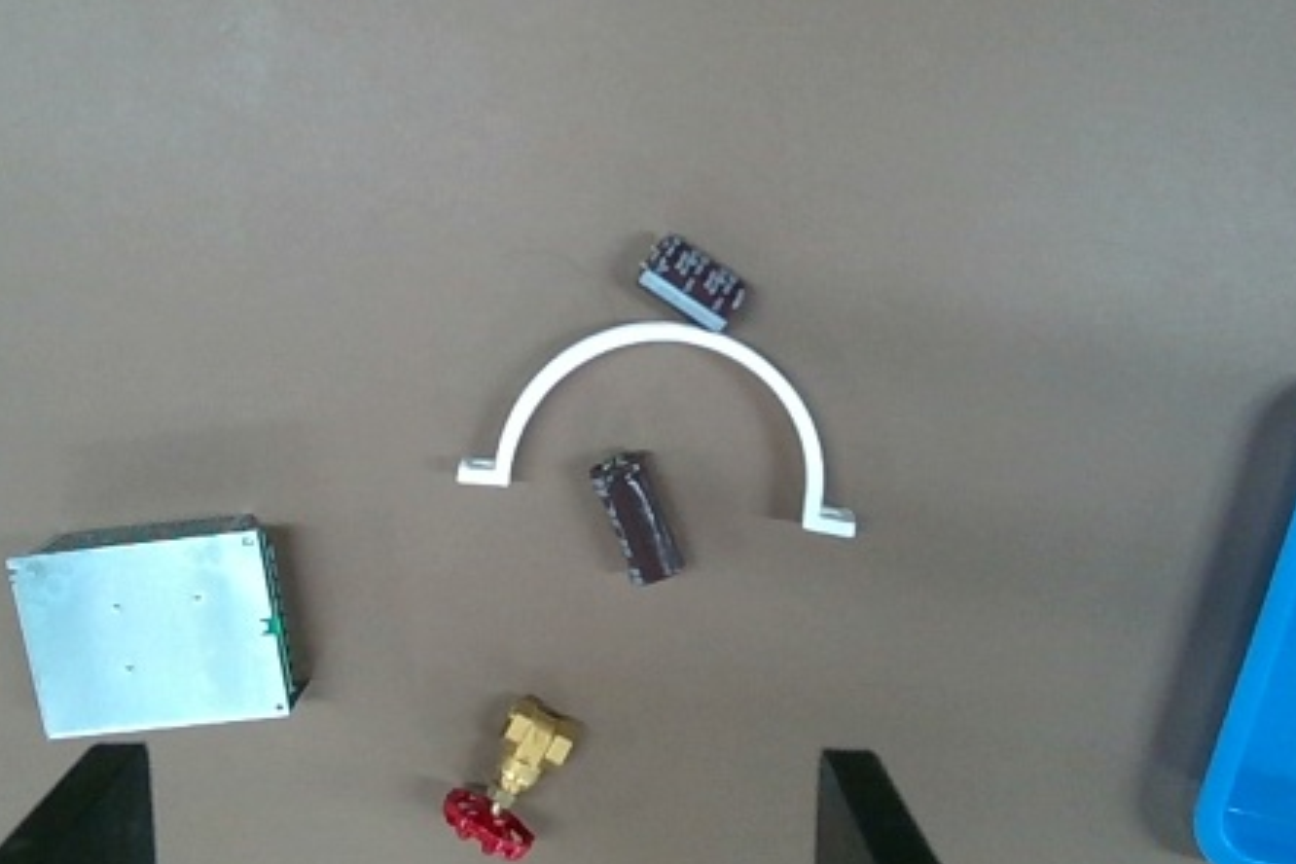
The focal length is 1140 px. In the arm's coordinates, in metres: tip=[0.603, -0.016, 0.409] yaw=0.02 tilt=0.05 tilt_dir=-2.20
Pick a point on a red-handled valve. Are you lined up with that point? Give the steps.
Red-handled valve: pixel (483, 824)
Going straight down, the gripper lands at: (562, 400)
Gap right in the image: about -0.042 m
Gap up in the image: about -0.214 m
Image right, in the arm's axes = (cos(yaw), sin(yaw)) = (cos(0.02), sin(0.02)) = (1.000, 0.020)
Image up, in the arm's axes = (-sin(yaw), cos(yaw)) = (-0.020, 1.000)
Move = gap right * image right + gap up * image up = -0.042 * (1.000, 0.020) + (-0.214) * (-0.020, 1.000) = (-0.038, -0.215) m
Target = tip + move = (0.603, -0.016) + (-0.038, -0.215) = (0.565, -0.231) m
Distance to move = sqrt((-0.038)^2 + (-0.215)^2) = 0.218 m
Lined up (within 0.02 m)? 0.218 >= 0.02, so no
